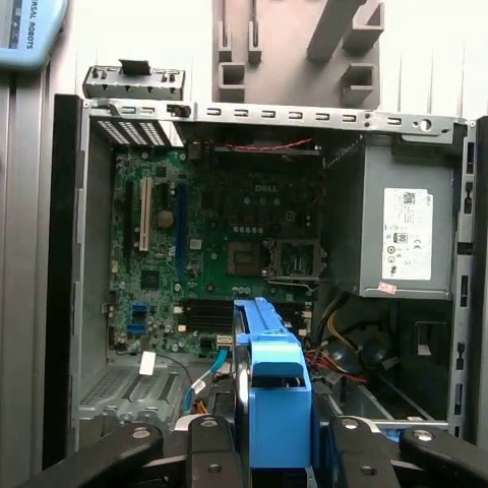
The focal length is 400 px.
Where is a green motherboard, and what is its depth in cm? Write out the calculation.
Pixel: (211, 233)
Edges: (111, 251), (322, 255)
Size in the image = sqrt((322 - 111)**2 + (255 - 251)**2) = 211 px
Real size ~ 24.7 cm
Distance from the camera = focal length * real size / size in the image = 400 * 24.7 / 211 = 46.8 cm
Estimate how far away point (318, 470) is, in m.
0.123
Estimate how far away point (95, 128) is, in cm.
39.6
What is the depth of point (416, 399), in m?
0.413
